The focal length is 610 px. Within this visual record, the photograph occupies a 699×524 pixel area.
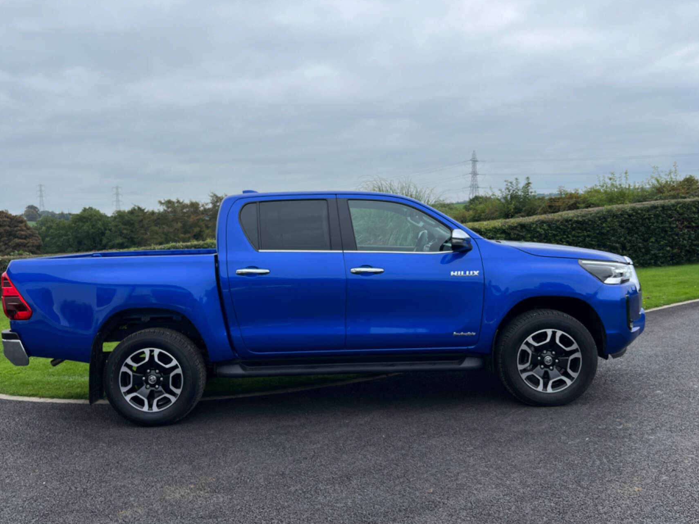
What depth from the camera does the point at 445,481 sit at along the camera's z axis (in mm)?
3961

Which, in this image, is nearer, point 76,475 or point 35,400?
point 76,475

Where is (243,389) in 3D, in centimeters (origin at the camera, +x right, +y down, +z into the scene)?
(-113, 136, 647)

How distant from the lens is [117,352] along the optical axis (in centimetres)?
512

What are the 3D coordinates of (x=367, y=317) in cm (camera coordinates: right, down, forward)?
(16, 48, 526)

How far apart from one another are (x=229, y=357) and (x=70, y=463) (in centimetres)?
144

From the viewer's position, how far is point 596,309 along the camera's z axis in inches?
212

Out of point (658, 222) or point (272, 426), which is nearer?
point (272, 426)

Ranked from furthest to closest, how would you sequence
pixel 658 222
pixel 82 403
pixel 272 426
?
pixel 658 222 > pixel 82 403 > pixel 272 426

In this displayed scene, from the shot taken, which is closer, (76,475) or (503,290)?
(76,475)

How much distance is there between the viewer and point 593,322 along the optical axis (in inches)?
223

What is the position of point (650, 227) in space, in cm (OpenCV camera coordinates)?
(894, -104, 1807)

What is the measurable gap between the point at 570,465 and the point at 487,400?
158 cm

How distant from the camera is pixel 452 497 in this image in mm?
3717

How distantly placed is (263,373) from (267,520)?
6.16 feet

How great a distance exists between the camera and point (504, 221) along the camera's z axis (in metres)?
17.5

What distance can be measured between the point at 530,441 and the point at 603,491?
2.96ft

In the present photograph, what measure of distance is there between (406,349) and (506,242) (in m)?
1.38

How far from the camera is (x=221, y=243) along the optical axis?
5279 mm

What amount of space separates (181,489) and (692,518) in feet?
10.0

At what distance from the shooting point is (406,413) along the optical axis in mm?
5421

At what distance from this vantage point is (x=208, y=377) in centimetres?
680

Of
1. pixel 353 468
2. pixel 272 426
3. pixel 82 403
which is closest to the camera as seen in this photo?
pixel 353 468
